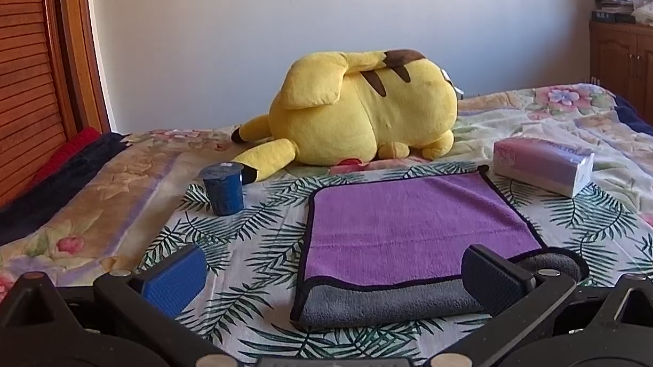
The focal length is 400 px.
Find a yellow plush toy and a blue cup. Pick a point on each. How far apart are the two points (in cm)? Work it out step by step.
Yellow plush toy: pixel (360, 118), depth ≈ 72.0 cm
Blue cup: pixel (224, 188), depth ≈ 52.9 cm
Offset across the image ≈ 22.7 cm
Depth offset = 72.0 - 52.9 = 19.1 cm
Straight-line distance = sqrt(offset across the image^2 + depth offset^2) = sqrt(22.7^2 + 19.1^2) = 29.7 cm
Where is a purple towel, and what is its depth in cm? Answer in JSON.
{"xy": [413, 224], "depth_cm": 47.1}
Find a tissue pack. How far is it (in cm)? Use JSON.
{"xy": [544, 167], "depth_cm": 51.4}
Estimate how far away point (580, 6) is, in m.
1.543
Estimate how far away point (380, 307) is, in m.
0.328
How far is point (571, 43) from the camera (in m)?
1.607
